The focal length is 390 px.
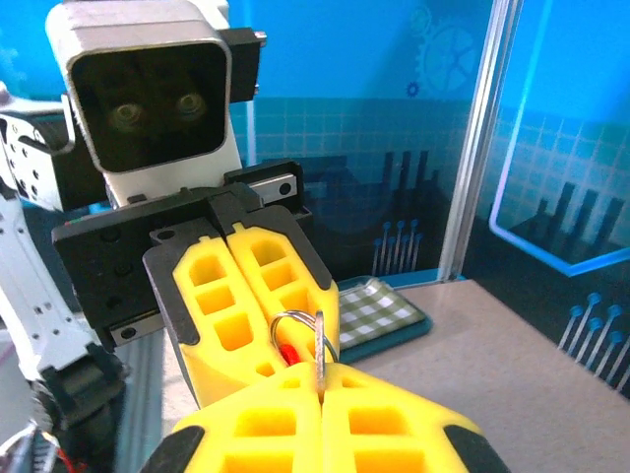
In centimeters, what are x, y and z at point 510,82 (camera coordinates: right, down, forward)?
(39.5, -32.2, 77.8)

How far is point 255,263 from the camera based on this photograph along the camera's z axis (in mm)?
127

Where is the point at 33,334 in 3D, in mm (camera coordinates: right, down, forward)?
(-298, 99, 402)

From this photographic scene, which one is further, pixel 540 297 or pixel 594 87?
pixel 540 297

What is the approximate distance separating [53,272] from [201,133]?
40.6 centimetres

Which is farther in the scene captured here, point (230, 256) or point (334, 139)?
point (334, 139)

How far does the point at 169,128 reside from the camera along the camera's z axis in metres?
0.117

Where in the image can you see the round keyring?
(285, 320)

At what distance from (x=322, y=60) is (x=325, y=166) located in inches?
7.68

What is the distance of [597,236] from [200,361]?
0.739 meters

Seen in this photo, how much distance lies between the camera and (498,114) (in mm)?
816

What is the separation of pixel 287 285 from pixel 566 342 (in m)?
0.772

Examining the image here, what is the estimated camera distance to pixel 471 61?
2.585ft

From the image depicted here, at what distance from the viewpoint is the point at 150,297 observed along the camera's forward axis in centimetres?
15.3

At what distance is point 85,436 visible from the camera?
0.447 metres

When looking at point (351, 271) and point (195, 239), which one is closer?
point (195, 239)

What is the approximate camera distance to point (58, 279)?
0.432 m

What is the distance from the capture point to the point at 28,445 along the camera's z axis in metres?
0.494

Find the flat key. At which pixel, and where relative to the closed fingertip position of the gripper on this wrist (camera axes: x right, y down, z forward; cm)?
[320, 343], offset (0.0, -1.1, -0.6)
